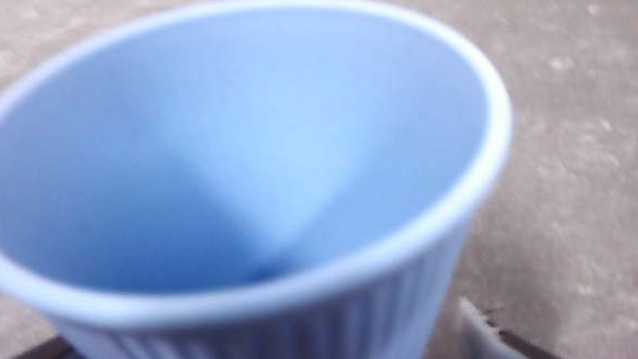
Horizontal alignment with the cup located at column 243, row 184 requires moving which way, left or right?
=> left
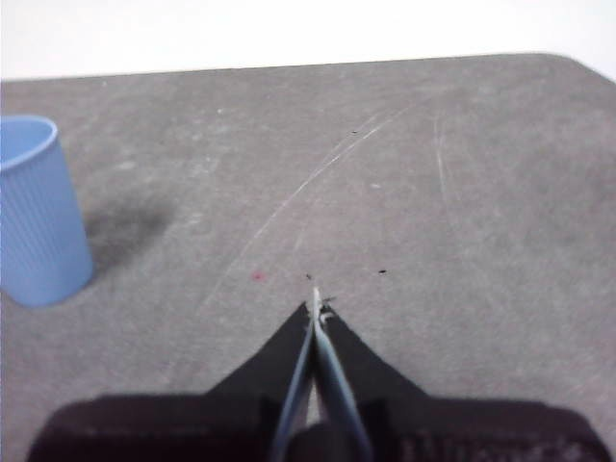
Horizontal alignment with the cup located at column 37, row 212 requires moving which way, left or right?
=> left
